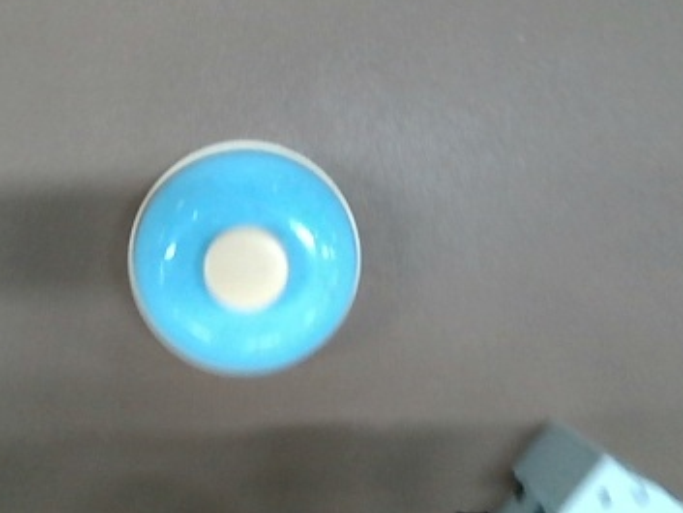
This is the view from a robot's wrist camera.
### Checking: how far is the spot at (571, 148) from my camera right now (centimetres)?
approximately 22.3 cm

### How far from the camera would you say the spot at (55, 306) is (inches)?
approximately 8.1 in

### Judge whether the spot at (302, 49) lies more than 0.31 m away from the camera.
no

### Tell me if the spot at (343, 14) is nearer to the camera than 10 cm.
no

